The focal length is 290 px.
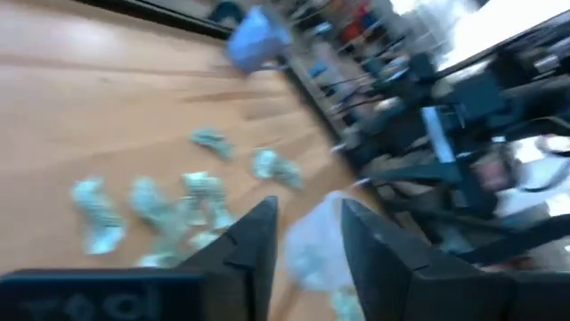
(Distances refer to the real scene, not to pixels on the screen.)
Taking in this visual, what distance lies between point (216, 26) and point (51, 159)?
1.417ft

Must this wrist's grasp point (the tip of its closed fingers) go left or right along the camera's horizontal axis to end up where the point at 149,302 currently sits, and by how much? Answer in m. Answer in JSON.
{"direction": "left", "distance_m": 0.028}

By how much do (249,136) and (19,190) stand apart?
0.286 meters

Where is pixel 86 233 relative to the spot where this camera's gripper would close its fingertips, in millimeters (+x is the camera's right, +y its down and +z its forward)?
(-148, 29, 88)

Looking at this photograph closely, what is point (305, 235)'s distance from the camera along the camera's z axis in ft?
1.056

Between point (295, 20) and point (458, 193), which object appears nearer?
point (458, 193)

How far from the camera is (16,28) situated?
0.244m

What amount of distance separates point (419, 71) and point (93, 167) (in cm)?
33.8

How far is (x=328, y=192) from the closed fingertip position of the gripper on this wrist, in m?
0.441

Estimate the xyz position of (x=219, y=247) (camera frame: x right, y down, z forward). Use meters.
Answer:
(-0.016, 0.020, 0.068)

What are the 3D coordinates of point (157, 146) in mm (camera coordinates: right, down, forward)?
(-130, -17, 289)

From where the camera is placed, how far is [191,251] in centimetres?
25.2

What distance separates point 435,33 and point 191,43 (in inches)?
173.12

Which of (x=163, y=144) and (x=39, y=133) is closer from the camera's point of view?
(x=39, y=133)

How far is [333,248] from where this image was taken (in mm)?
300

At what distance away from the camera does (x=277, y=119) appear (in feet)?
1.808

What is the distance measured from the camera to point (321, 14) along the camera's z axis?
14.026 feet

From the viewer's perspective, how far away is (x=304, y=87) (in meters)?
0.792

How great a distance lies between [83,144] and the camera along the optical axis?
0.757 ft

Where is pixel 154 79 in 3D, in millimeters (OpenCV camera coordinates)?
(-158, -99, 343)

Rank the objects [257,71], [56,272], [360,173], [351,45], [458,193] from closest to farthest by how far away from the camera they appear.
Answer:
[56,272] → [458,193] → [257,71] → [360,173] → [351,45]

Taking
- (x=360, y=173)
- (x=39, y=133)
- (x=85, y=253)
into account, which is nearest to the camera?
(x=85, y=253)

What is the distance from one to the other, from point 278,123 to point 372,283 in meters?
0.482

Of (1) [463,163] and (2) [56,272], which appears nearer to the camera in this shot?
(2) [56,272]

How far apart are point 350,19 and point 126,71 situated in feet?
14.735

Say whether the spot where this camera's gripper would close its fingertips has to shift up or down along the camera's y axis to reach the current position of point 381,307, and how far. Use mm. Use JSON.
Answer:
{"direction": "down", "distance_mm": 18}

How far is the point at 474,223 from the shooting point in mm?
743
